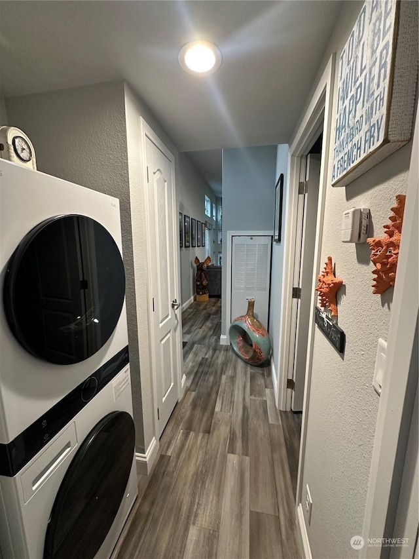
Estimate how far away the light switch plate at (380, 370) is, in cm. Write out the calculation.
Edges: (383, 339), (376, 392)
Actual span ≈ 12.8 cm
Span in the image = sqrt((383 - 376)^2 + (392 - 339)^2) = 53 px
Focal length ≈ 220 px
Distance from the camera = focal length * actual span / span in the image = 220 * 12.8 / 53 = 53.1 cm
